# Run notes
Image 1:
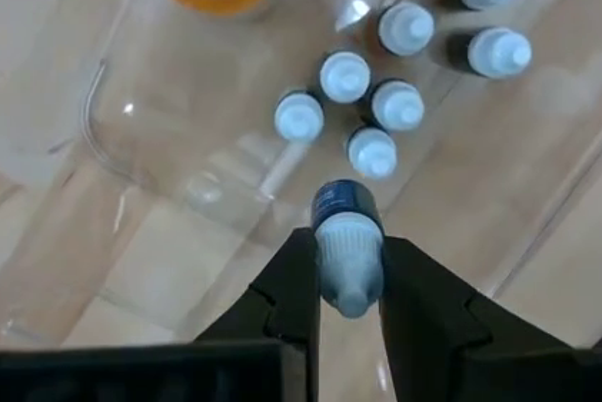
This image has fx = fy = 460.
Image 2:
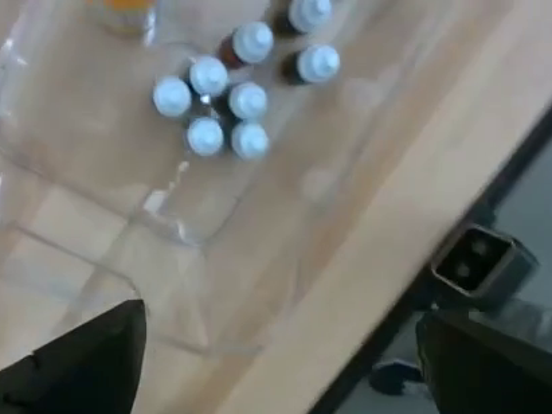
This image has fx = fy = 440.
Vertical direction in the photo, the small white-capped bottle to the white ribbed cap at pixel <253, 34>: up.
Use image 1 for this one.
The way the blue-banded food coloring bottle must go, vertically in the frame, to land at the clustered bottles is up.
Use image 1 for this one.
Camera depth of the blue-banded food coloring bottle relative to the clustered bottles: closer.
